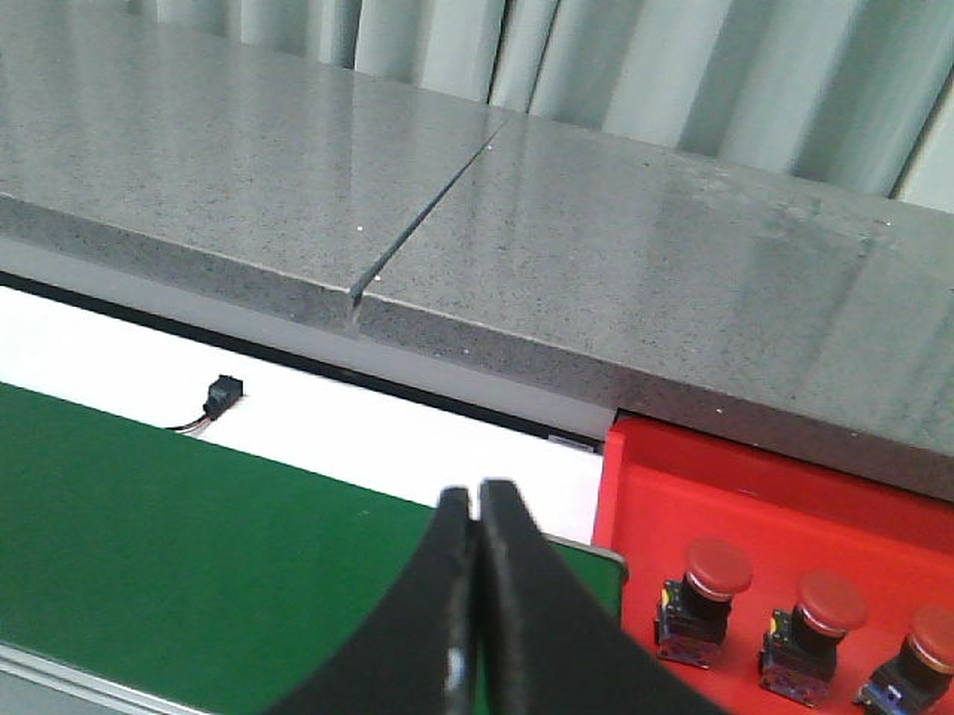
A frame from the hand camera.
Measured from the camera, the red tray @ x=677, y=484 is 583 millimeters away.
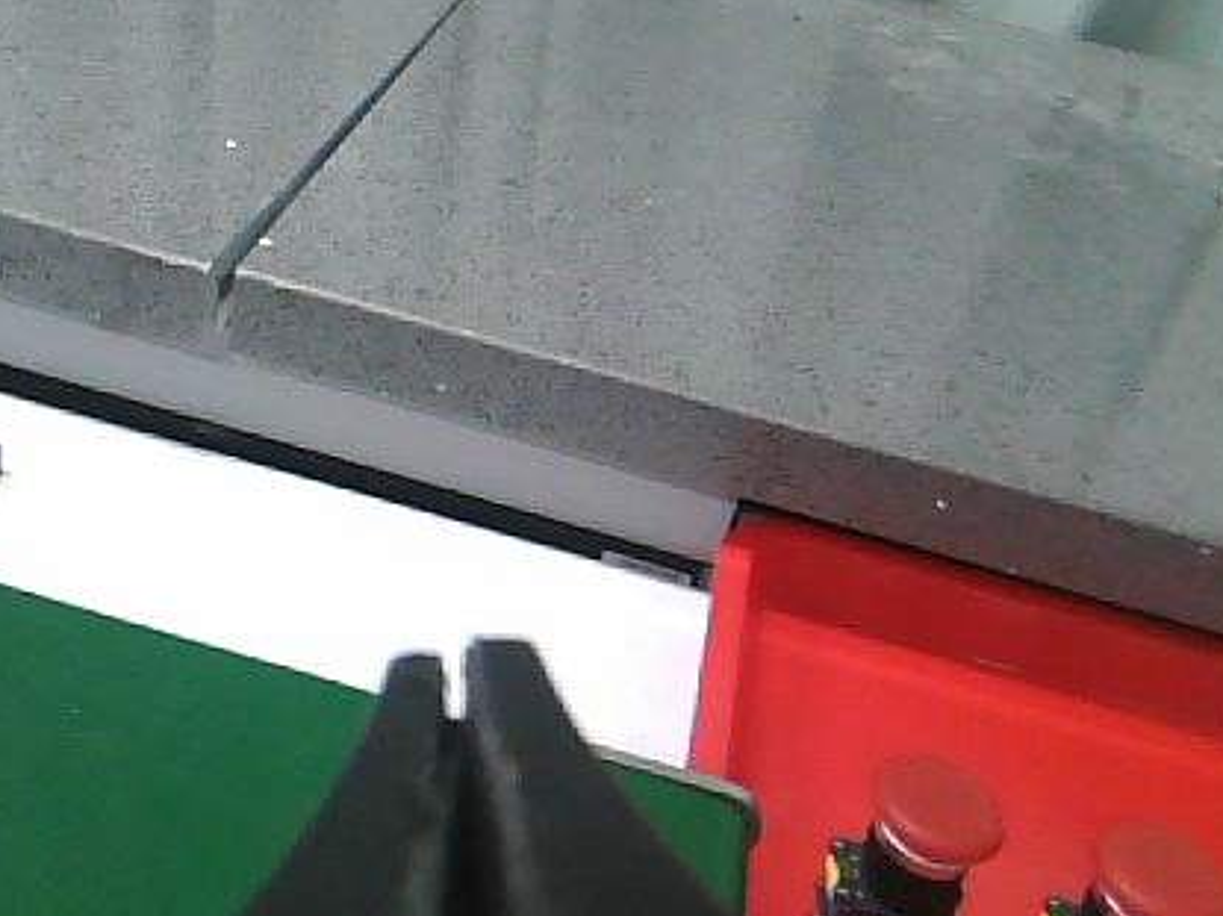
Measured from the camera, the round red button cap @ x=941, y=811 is 417 millimeters away.
